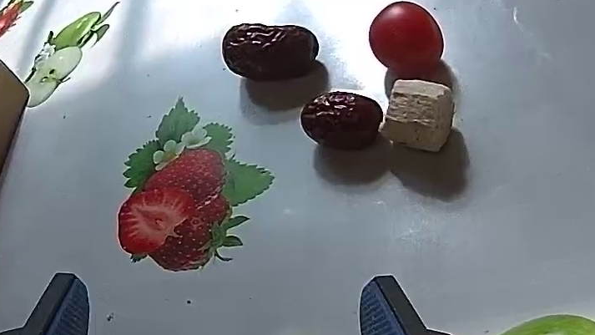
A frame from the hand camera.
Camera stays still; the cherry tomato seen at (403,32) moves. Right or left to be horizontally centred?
Left.
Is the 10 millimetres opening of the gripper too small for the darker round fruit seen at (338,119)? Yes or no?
Yes.
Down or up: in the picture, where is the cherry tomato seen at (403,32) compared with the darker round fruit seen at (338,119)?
Up.
